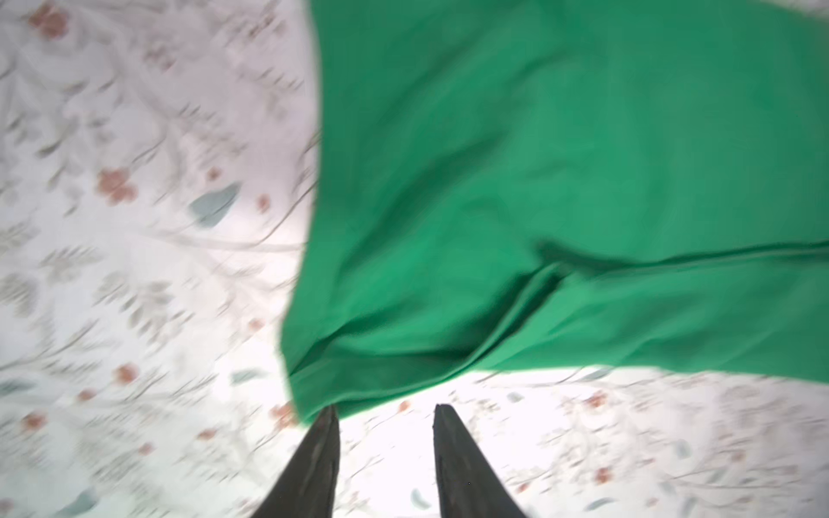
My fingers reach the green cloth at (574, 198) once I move 123 millimeters right, 33 millimeters up and 126 millimeters forward.
